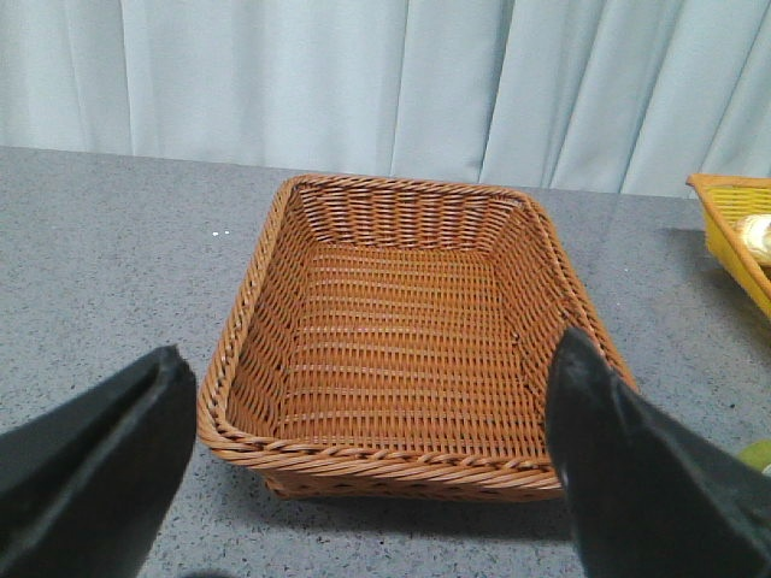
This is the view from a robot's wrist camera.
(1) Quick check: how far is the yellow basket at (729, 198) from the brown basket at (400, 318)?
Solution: 39.2 cm
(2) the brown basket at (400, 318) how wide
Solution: 23.9 cm
